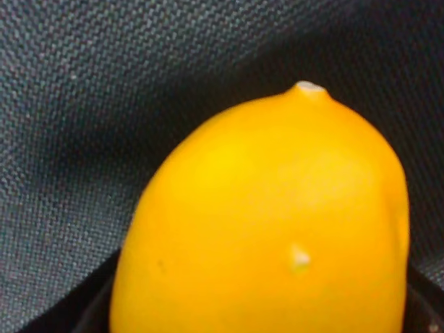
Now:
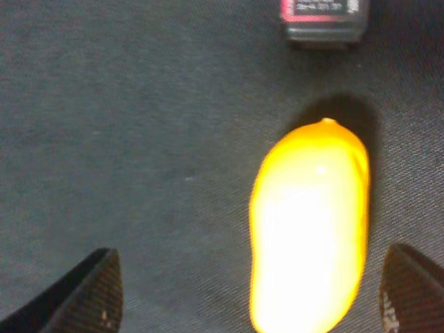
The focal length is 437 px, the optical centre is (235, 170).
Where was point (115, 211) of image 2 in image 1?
out of view
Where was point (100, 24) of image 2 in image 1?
out of view
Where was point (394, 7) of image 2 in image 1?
out of view
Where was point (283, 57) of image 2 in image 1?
out of view
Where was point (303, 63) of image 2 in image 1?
out of view
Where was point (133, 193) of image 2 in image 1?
out of view
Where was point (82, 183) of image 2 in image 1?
out of view
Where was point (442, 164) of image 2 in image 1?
out of view
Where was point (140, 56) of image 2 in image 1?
out of view
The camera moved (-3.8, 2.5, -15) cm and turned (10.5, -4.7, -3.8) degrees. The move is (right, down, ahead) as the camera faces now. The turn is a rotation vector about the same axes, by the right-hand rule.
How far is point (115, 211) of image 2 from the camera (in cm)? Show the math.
Same point in image 1: out of view, so can't triangulate
Depth ≈ 28.8 cm
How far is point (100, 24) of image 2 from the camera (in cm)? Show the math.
Same point in image 1: out of view, so can't triangulate
Depth ≈ 27.4 cm
